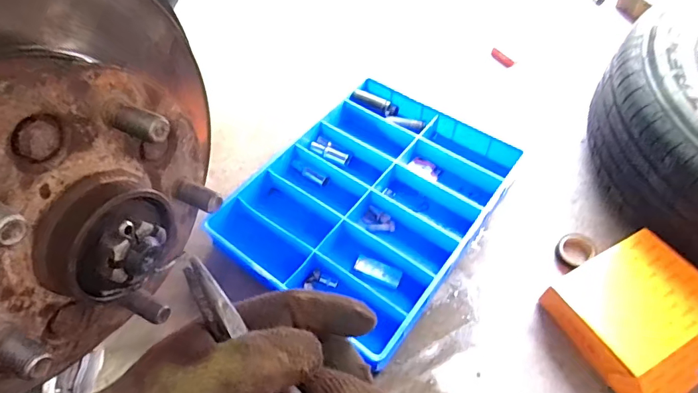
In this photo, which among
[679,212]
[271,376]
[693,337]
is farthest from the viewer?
[679,212]

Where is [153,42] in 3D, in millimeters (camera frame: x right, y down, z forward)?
(-115, -91, 258)

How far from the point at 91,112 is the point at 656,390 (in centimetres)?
65.2

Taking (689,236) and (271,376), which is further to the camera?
(689,236)

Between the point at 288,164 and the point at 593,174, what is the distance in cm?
51.4

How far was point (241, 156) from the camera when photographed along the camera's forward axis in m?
0.83

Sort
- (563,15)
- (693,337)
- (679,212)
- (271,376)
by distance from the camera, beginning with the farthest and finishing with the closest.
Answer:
1. (563,15)
2. (679,212)
3. (693,337)
4. (271,376)

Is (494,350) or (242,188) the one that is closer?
(494,350)

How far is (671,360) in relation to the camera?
540mm

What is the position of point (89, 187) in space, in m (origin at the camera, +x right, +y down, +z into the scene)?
(-0.120, -0.004, 0.202)

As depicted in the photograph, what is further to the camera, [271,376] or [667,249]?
[667,249]

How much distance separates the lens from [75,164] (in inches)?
7.99

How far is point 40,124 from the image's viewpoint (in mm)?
183

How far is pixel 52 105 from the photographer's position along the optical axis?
18.5cm

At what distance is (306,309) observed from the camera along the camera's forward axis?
0.25 meters

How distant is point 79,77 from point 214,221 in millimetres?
526

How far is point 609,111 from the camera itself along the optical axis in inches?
27.45

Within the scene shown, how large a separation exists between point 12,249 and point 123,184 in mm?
52

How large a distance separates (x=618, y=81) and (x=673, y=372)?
425mm

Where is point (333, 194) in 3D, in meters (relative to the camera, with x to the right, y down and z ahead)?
(-0.027, -0.004, 0.756)

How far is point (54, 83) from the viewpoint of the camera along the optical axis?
0.600ft

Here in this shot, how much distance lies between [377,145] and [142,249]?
1.996 feet

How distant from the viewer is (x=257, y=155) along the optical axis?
0.83 meters
